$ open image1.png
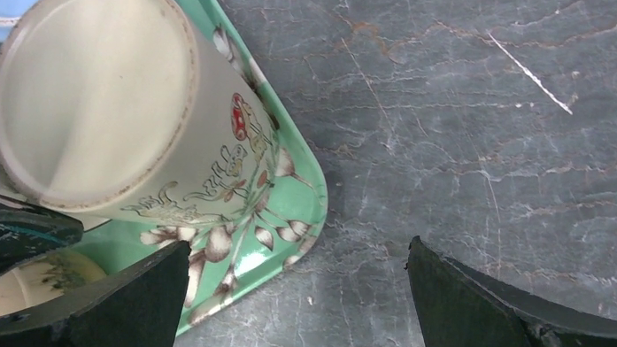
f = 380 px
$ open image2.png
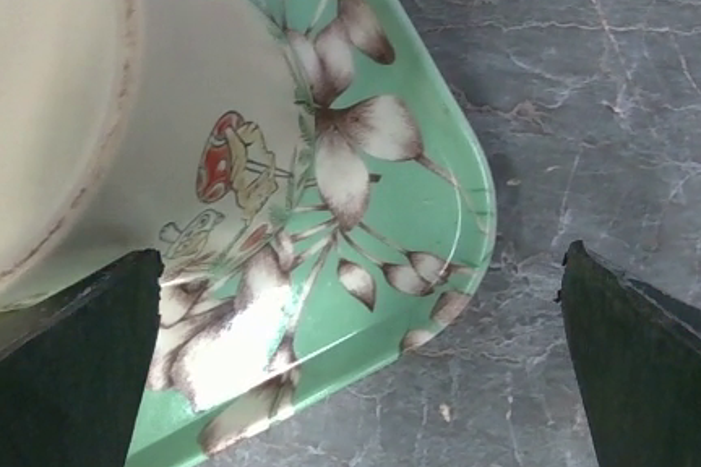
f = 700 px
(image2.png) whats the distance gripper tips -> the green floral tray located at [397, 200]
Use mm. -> 74 millimetres in a straight line.
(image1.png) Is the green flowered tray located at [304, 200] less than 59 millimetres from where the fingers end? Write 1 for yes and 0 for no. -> 0
